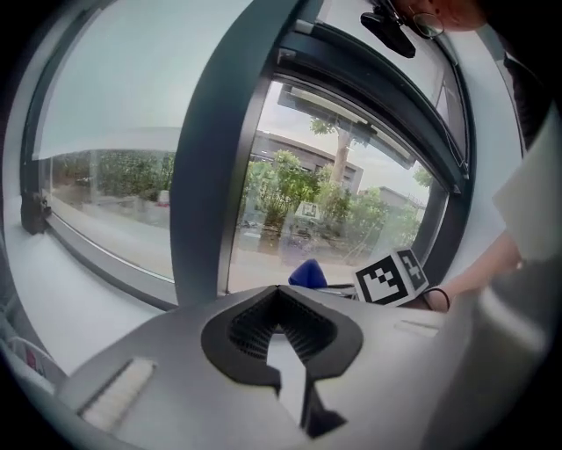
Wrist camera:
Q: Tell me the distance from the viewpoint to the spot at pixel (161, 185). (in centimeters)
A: The camera is separated from the spot at pixel (161, 185) by 26.5 cm.
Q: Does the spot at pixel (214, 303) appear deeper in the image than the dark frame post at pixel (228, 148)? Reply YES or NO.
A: NO
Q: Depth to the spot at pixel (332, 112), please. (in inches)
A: The depth of the spot at pixel (332, 112) is 10.7 in.
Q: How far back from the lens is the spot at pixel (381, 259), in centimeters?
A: Along the camera's viewing axis, the spot at pixel (381, 259) is 13.6 cm out.
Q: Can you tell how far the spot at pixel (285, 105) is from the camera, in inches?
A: Relative to the camera, the spot at pixel (285, 105) sits at a depth of 10.0 in.
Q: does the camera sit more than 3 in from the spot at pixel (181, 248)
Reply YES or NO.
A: YES
